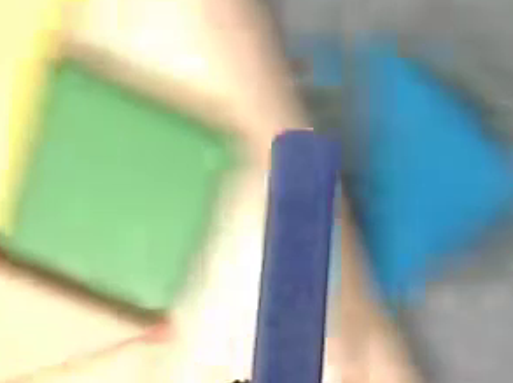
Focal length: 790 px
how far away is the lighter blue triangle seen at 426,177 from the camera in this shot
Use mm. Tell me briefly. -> From the lens, the lighter blue triangle seen at 426,177 is about 142mm away.
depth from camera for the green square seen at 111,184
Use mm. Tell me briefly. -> The depth of the green square seen at 111,184 is 143mm.
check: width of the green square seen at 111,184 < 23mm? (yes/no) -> No.
